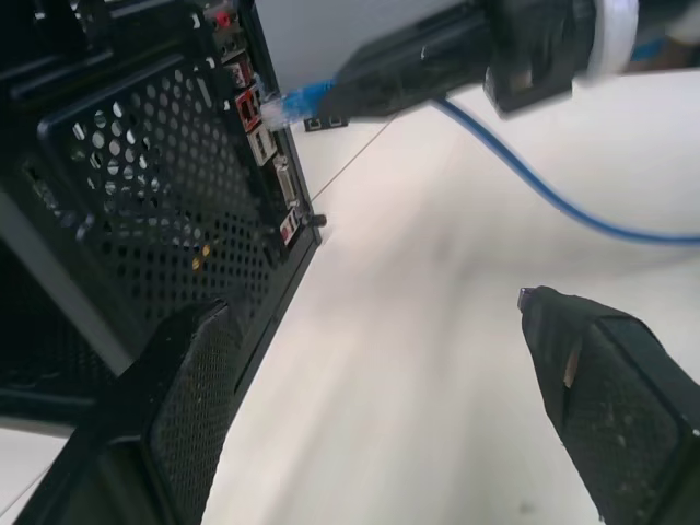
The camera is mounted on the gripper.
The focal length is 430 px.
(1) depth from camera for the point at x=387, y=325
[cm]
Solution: The point at x=387, y=325 sits about 26.3 cm away.
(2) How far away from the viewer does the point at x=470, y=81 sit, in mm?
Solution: 167 mm, roughly.
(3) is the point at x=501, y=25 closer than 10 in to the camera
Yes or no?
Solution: yes
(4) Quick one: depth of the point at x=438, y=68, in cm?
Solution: About 16.1 cm.
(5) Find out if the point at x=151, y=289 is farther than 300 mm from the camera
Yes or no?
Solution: no
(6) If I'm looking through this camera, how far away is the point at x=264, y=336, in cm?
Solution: About 26.6 cm from the camera.
